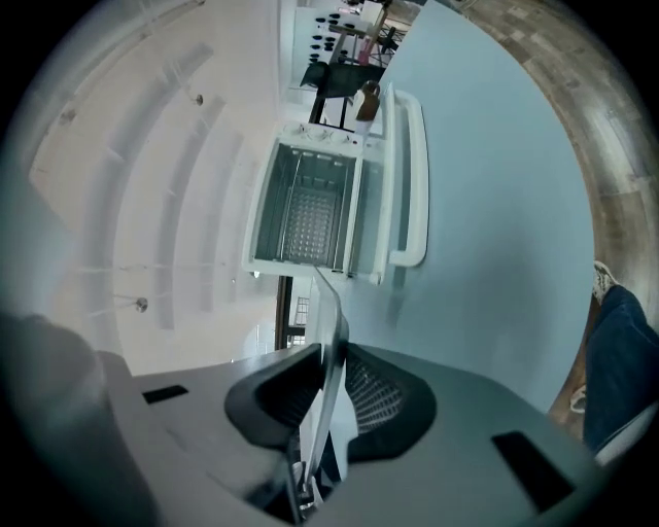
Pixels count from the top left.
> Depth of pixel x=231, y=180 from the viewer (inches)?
142.7 inches
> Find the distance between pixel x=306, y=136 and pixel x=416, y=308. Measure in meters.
0.467 meters
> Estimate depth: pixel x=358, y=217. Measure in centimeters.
37.9 centimeters
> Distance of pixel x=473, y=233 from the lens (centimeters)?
10.5 centimeters
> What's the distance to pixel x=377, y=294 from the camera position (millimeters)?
269 millimeters
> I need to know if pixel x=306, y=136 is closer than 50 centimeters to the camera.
yes
